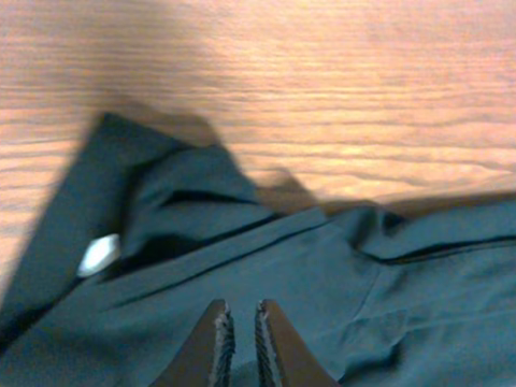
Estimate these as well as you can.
Q1. How wide does the small white tag at pixel (102, 254) measure?
A1. 1.7 cm

Q2. how far away is the small white tag at pixel (102, 254) from the garment at pixel (433, 300)
A2. 26.4 cm

Q3. the garment or the small white tag at pixel (102, 254) nearer to camera
A3. The small white tag

